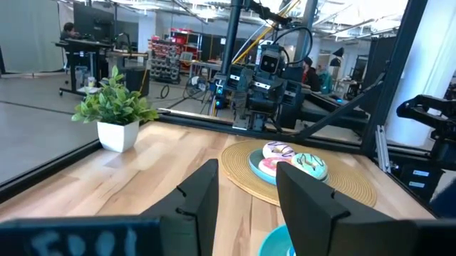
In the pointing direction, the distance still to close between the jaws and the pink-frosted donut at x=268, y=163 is thirty-three centimetres.
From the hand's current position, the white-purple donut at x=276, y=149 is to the right.
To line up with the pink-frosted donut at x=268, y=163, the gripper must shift right.
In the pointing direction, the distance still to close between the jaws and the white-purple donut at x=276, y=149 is forty centimetres.
